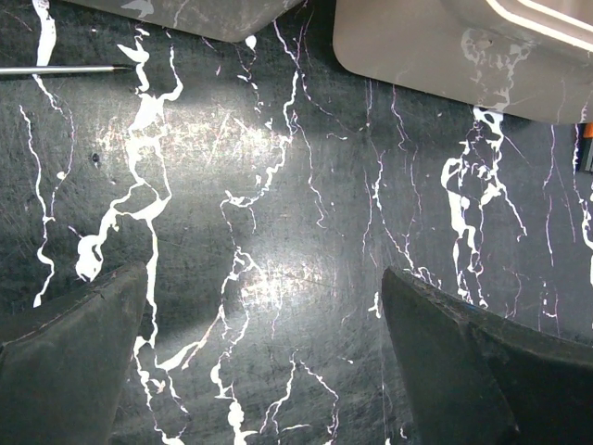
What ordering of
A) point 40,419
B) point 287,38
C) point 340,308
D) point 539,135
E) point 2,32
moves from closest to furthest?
point 40,419 < point 2,32 < point 287,38 < point 340,308 < point 539,135

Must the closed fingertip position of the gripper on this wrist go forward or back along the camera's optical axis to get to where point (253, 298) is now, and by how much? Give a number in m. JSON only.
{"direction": "forward", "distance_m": 0.060}

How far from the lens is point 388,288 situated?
147 millimetres

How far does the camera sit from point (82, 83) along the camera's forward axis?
169 millimetres

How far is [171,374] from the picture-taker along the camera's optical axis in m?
0.192

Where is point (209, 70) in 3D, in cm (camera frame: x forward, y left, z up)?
(19.3, 4.2, 7.4)

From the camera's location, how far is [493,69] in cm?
18.7

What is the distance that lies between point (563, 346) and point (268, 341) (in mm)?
153

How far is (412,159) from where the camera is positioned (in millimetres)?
249

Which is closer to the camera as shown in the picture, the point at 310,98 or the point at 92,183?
the point at 92,183

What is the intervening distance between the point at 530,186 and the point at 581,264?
86 mm

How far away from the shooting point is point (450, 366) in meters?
0.097

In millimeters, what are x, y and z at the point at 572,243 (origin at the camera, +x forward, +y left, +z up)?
(320, -211, -16)

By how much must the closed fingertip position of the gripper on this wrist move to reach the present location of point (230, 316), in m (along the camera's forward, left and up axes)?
(0.055, 0.021, -0.029)

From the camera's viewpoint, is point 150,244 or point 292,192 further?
point 292,192

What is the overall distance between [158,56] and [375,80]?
0.121 m

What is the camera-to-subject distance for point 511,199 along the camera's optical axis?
28.8 centimetres

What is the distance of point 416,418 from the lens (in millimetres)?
120

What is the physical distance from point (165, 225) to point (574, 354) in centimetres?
16.1

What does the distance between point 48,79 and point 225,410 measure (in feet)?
0.585

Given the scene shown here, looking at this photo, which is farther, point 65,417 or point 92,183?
point 92,183

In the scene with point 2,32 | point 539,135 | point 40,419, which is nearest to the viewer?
point 40,419

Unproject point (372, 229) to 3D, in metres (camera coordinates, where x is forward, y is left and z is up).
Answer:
(0.239, -0.044, -0.004)

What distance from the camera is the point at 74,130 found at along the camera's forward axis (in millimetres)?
168

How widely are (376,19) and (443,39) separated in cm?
2.8

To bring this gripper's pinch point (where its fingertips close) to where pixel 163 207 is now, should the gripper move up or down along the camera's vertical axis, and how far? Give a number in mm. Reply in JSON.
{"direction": "up", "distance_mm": 26}

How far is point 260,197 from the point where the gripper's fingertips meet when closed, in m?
0.068
